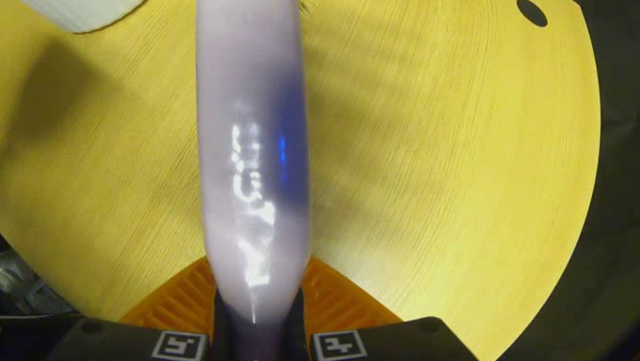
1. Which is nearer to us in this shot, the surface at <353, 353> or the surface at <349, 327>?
The surface at <353, 353>.
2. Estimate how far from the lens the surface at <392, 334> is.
Around 7.6 centimetres.
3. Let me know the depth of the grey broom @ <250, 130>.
Around 8.6 centimetres.
